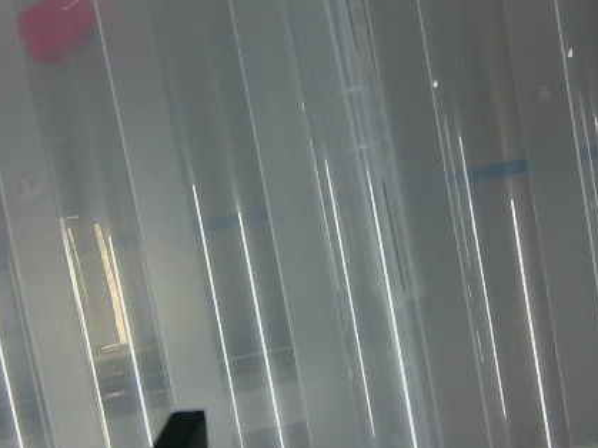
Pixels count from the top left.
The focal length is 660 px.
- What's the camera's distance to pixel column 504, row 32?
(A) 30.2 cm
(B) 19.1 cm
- A
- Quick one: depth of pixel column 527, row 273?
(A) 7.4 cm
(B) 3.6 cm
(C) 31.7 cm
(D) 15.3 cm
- C
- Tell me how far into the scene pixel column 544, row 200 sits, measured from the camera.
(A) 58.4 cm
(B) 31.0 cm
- B
